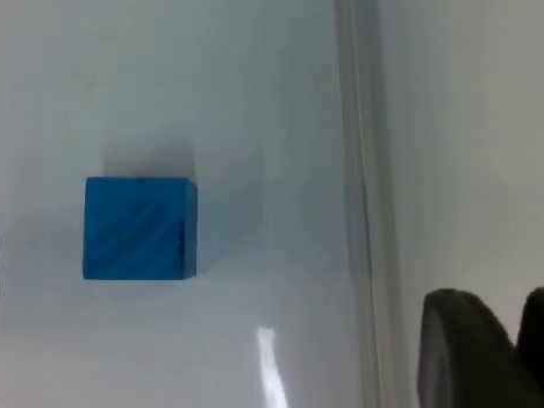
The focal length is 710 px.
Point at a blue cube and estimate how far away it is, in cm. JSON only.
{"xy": [140, 219], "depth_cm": 33.6}
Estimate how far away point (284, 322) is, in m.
0.376
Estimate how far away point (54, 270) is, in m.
0.390
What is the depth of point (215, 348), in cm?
37.6
